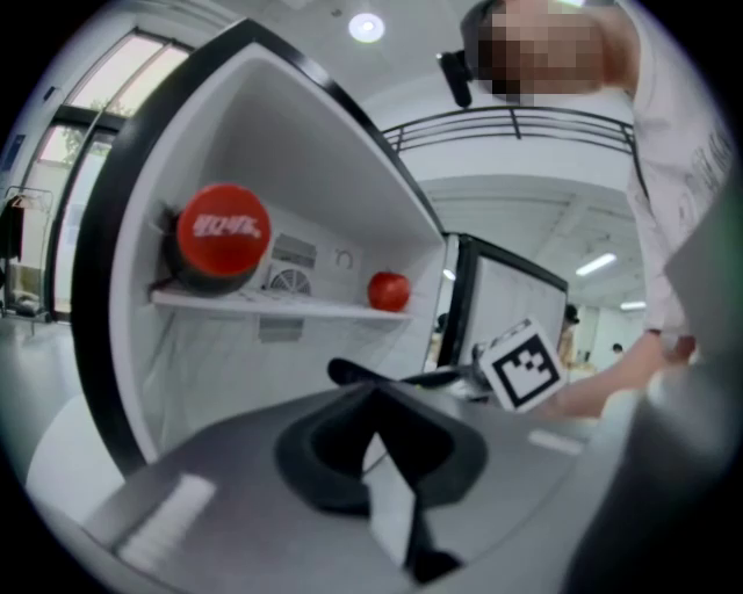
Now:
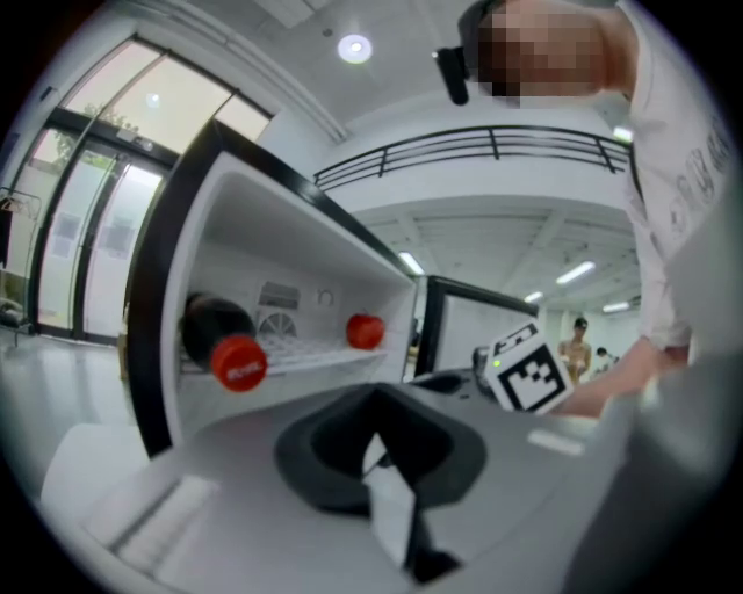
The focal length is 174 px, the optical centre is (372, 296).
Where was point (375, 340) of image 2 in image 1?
[400, 302]
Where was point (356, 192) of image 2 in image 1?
hidden
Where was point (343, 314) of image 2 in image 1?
[363, 277]
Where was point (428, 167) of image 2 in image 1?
[448, 145]
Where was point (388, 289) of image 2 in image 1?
[415, 246]
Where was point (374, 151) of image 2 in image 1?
[390, 130]
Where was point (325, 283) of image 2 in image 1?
[344, 244]
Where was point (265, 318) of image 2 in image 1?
[277, 273]
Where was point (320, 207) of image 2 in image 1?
[352, 114]
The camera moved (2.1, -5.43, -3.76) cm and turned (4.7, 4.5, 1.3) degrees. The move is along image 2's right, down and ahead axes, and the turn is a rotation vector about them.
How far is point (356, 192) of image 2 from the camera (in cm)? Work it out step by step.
In image 1: hidden, so can't triangulate
Depth ≈ 225.6 cm
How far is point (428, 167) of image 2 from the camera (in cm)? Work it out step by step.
In image 1: (448, 145)
Lens distortion: too large to triangulate
Depth ≈ 178.3 cm
